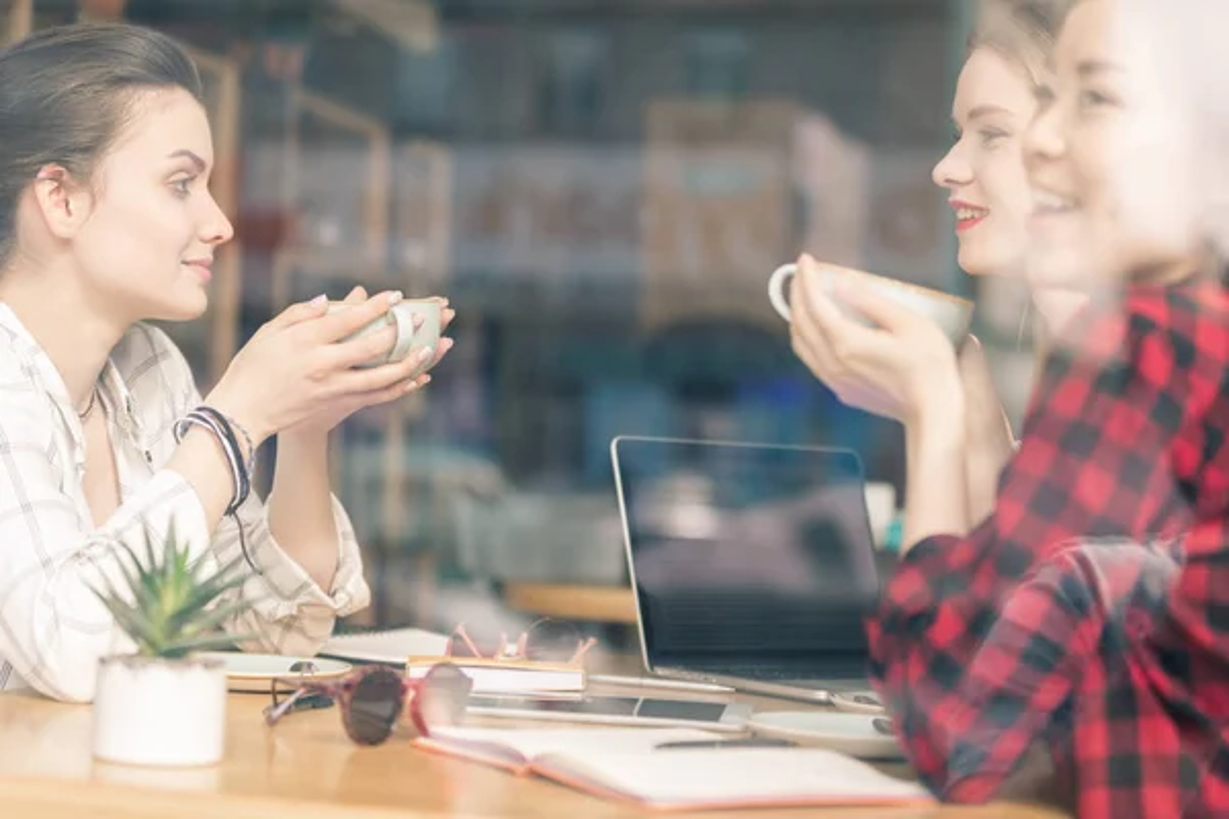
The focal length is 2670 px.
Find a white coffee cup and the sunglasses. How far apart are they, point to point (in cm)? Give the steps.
White coffee cup: pixel (892, 289), depth ≈ 153.9 cm
Sunglasses: pixel (377, 701), depth ≈ 152.6 cm
Offset across the image ≈ 37.8 cm
Depth offset = 153.9 - 152.6 = 1.3 cm
Distance = √(offset across the image² + depth offset²) = √(37.8² + 1.3²) = 37.8 cm
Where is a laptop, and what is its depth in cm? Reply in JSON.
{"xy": [748, 564], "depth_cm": 227.6}
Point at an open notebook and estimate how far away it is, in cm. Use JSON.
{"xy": [679, 766], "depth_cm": 142.6}
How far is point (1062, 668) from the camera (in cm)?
144.0
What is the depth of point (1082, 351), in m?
1.455
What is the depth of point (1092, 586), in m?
1.457
